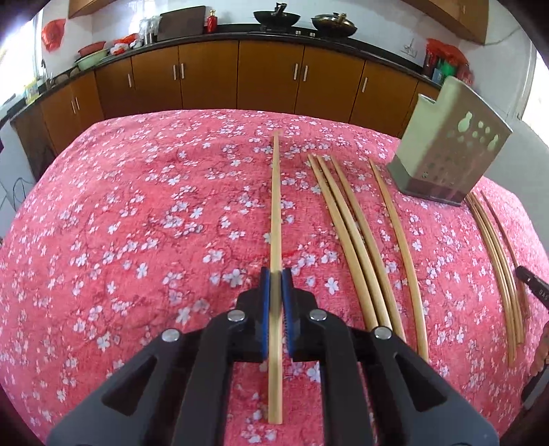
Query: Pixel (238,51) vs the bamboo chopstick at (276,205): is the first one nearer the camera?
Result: No
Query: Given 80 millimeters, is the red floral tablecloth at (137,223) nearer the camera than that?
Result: No
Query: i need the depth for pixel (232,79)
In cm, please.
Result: 107.0 centimeters
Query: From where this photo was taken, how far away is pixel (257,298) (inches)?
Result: 3.6 inches
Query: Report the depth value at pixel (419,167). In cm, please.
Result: 17.9 centimeters
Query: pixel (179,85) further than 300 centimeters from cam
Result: No
